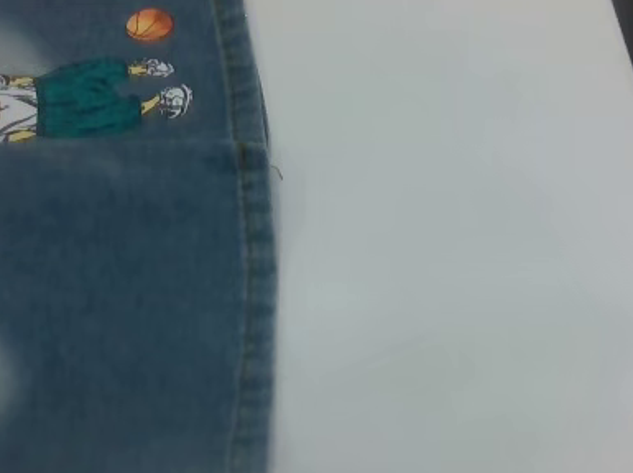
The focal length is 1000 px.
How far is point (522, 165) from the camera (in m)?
0.535
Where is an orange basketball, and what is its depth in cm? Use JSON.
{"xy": [150, 25], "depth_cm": 60.4}
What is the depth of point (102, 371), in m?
0.469
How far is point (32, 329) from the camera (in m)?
0.481
